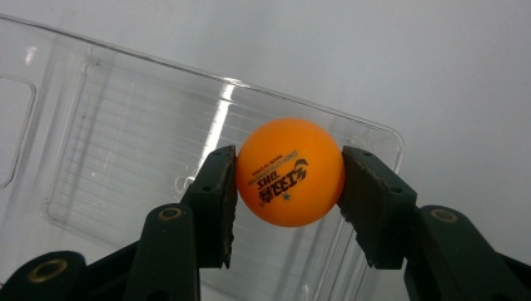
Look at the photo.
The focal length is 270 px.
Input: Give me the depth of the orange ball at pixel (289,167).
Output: Around 7.8cm.
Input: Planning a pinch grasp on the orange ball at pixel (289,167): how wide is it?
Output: 3.4cm
